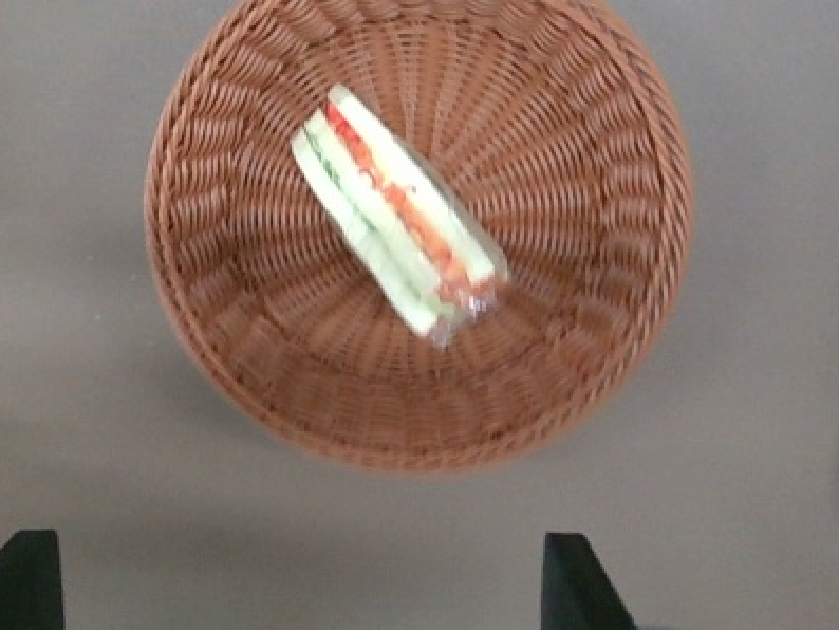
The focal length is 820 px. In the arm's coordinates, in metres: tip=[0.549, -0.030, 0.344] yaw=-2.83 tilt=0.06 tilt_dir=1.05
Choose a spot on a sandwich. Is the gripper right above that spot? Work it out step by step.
Sandwich: pixel (396, 212)
Spot straight below the gripper: (370, 251)
Offset right in the picture ≈ 0.017 m
Offset up in the picture ≈ 0.036 m
Picture right, in the arm's axes = (cos(yaw), sin(yaw)) = (cos(-2.83), sin(-2.83)) = (-0.952, -0.307)
Picture up, in the arm's axes = (-sin(yaw), cos(yaw)) = (0.307, -0.952)
Move = offset right × picture right + offset up × picture up = 0.017 × (-0.952, -0.307) + 0.036 × (0.307, -0.952) = (-0.005, -0.039) m
Target = tip + move = (0.549, -0.030) + (-0.005, -0.039) = (0.544, -0.069) m
Length of the move = √((-0.005)² + (-0.039)²) = 0.039 m
Lined up (within 0.02 m)? 0.039 ≥ 0.02, so no
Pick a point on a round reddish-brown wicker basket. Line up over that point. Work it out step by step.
Round reddish-brown wicker basket: pixel (216, 187)
Spot straight below the gripper: (370, 251)
Offset right in the picture ≈ -0.087 m
Offset up in the picture ≈ 0.042 m
Picture right, in the arm's axes = (cos(yaw), sin(yaw)) = (cos(-2.83), sin(-2.83)) = (-0.952, -0.307)
Picture up, in the arm's axes = (-sin(yaw), cos(yaw)) = (0.307, -0.952)
Move = offset right × picture right + offset up × picture up = -0.087 × (-0.952, -0.307) + 0.042 × (0.307, -0.952) = (0.096, -0.013) m
Target = tip + move = (0.549, -0.030) + (0.096, -0.013) = (0.645, -0.043) m
Length of the move = √(0.096² + (-0.013)²) = 0.097 m
Lined up before moving (within 0.02 m)? 0.097 ≥ 0.02, so no
